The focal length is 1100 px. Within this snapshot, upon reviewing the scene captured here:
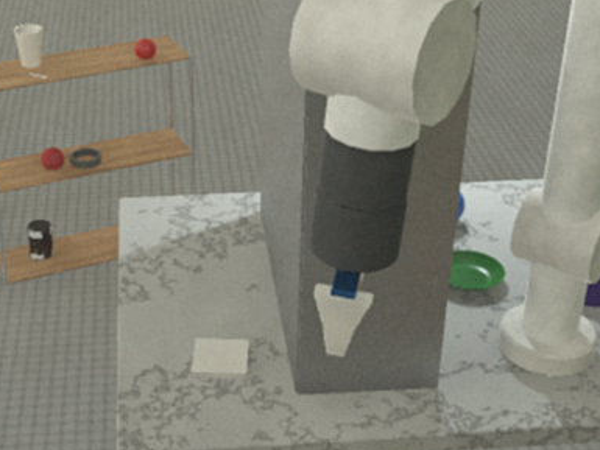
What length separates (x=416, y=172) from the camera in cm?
128.5

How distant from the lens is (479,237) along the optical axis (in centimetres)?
178.5

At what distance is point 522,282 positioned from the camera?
5.504 feet

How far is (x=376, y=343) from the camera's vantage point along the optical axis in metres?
1.409

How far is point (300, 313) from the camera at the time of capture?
137.5 centimetres

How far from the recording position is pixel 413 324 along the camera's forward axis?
1.401 metres

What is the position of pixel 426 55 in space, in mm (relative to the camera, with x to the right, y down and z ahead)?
(89, -120, 776)

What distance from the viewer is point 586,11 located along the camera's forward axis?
1265 mm

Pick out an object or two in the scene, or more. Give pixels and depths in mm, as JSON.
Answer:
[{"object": "tile", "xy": [220, 358], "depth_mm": 1480}, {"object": "bowl", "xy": [474, 271], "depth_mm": 1692}]

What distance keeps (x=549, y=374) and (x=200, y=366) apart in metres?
0.462

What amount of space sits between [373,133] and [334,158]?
4.3 centimetres

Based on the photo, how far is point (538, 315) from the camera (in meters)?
1.479

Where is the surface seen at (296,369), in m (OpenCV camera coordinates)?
(-0.004, 0.186, 1.420)

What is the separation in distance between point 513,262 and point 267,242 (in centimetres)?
38.2
